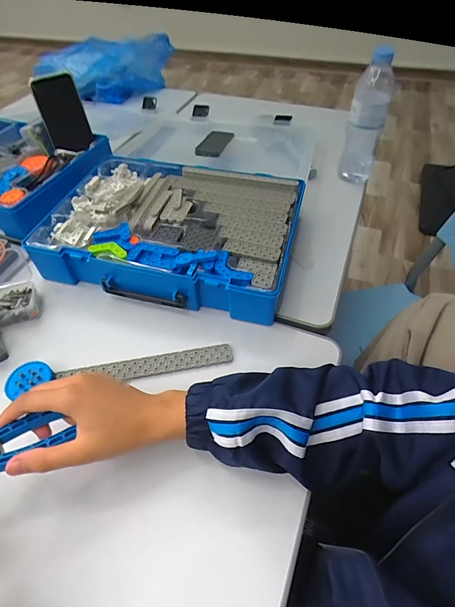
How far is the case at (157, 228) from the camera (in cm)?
55.5
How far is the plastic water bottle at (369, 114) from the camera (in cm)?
61.6
